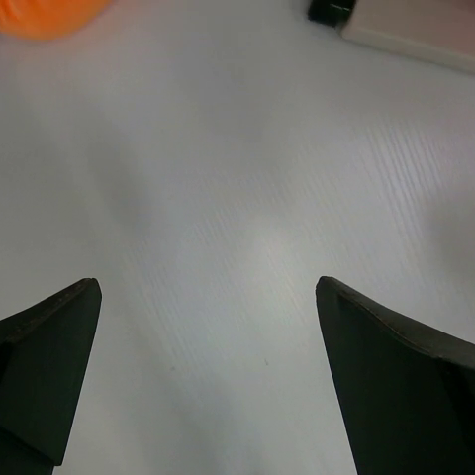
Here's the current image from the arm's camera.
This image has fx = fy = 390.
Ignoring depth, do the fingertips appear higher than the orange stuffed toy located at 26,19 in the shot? no
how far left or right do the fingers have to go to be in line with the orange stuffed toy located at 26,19 127 mm to the left
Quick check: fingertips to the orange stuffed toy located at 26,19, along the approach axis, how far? approx. 206 mm
